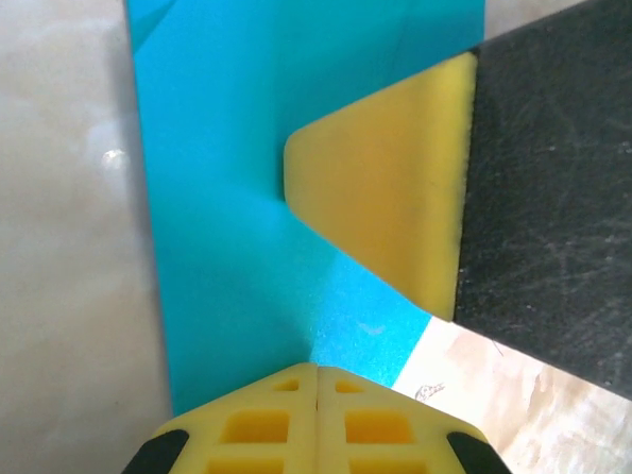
Question: how about the surface at <553, 426>, is it farther than 9.9 cm from the camera
Answer yes or no.
Answer: Yes.

Question: What's the distance to the surface at <233, 343> from the camera position?
Answer: Approx. 8.3 cm.

Question: depth of the surface at <115, 182>
Answer: Approx. 6.5 cm.

Question: Give me the depth of the surface at <165, 304>.
Answer: Approx. 7.3 cm.

Question: Does the surface at <152, 325> fall at a range of less than 10 cm from the camera? Answer yes or no.
Answer: Yes.

